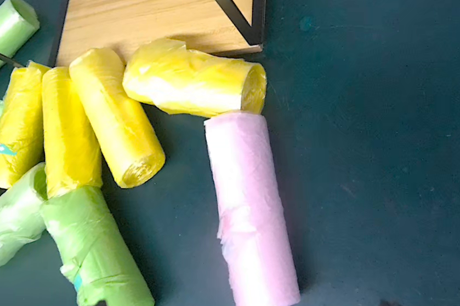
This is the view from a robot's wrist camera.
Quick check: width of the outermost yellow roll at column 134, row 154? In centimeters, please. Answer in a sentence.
Width-wise, the outermost yellow roll at column 134, row 154 comes in at 5.1 cm.

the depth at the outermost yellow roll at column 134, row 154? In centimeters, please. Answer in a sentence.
Looking through the camera, the outermost yellow roll at column 134, row 154 is about 34.2 cm away.

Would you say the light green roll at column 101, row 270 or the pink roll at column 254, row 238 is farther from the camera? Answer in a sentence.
When the light green roll at column 101, row 270 and the pink roll at column 254, row 238 are compared by camera distance, the farther is the light green roll.

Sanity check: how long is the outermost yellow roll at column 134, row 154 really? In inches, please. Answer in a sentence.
Measured end to end, the outermost yellow roll at column 134, row 154 is approximately 5.6 in.

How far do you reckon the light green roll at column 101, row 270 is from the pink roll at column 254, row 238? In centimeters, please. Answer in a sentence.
Going straight from the light green roll at column 101, row 270 to the pink roll at column 254, row 238 covers 14.2 cm.

